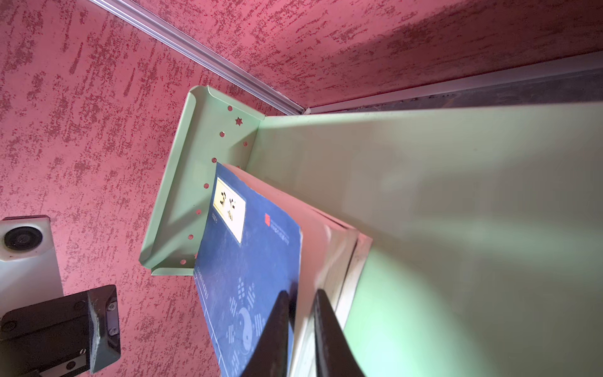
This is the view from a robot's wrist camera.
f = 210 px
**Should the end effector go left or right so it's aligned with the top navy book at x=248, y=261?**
left

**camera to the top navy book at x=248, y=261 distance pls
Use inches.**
5.5

